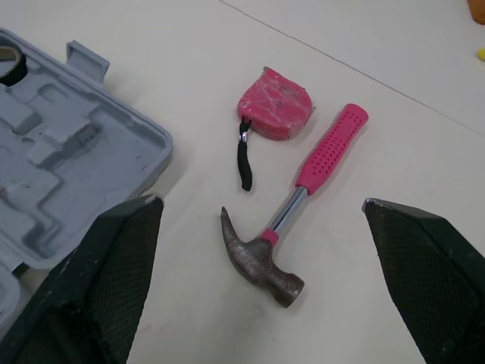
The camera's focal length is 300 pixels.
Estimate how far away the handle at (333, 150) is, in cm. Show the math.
Physical size ≈ 2.1 cm
Endpoints: (320, 141), (342, 156)
Size in the image = √((342 - 320)² + (156 - 141)²) = 27 px
Depth = focal length · physical size / size in the image = 300 · 2.1 / 27 = 23.3 cm
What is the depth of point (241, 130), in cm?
24.7
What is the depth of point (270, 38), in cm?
31.7
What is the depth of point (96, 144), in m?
0.225
